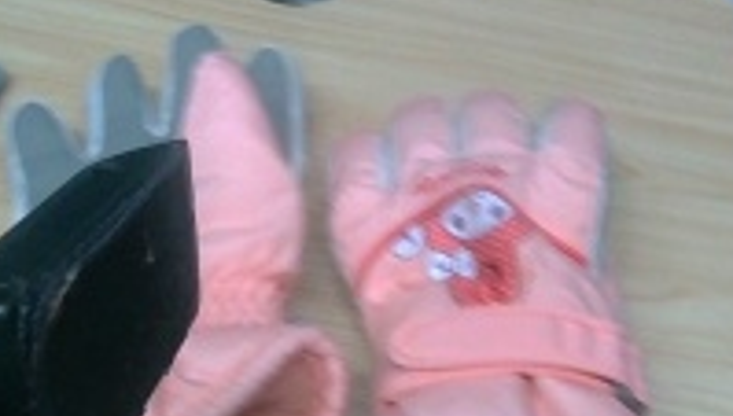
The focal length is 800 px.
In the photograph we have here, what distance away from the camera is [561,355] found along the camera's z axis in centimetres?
21.5

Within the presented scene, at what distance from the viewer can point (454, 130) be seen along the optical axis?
0.30m

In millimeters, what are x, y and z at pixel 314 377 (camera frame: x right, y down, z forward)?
(-14, 47, 229)

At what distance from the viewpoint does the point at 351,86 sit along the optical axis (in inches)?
14.90

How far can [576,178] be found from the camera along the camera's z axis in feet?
0.90

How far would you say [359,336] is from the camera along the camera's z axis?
284mm

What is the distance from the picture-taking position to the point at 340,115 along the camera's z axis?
1.195ft

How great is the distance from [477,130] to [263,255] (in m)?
0.10

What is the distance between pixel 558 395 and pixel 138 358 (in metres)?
0.15

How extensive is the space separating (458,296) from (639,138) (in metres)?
0.17

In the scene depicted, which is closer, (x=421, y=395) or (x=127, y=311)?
(x=127, y=311)

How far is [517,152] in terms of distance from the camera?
0.933 ft

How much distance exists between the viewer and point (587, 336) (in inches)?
8.74

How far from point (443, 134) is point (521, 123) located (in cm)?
3.1

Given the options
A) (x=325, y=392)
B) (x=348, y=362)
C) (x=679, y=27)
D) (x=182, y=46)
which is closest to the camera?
(x=325, y=392)

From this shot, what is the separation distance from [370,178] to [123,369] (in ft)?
0.71

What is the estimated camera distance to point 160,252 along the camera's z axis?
0.282 ft

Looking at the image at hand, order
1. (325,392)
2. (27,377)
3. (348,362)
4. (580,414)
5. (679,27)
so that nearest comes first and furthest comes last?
(27,377) → (580,414) → (325,392) → (348,362) → (679,27)

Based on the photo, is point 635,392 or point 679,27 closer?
point 635,392

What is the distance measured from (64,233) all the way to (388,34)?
1.142 ft

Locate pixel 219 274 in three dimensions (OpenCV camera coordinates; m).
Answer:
(-0.044, 0.020, 0.250)

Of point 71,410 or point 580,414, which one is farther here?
point 580,414

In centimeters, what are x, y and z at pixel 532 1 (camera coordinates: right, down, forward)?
(9.3, -11.6, 43.7)
